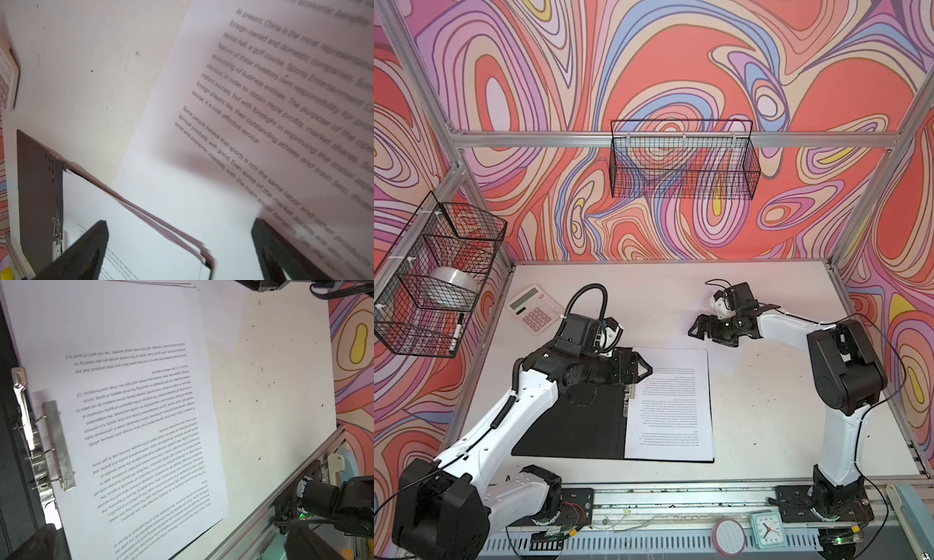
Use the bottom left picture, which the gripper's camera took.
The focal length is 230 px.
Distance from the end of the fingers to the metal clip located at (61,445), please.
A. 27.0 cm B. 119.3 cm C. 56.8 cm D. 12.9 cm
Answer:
D
